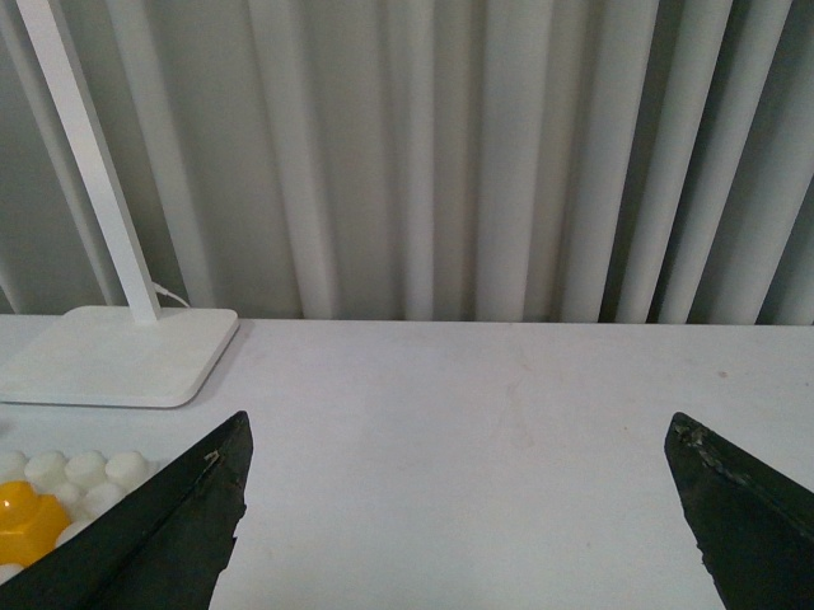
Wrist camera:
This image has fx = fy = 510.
Is the yellow block within a radius of 82cm around the gripper fingertips? Write 1 for yes and 0 for no.
Answer: 1
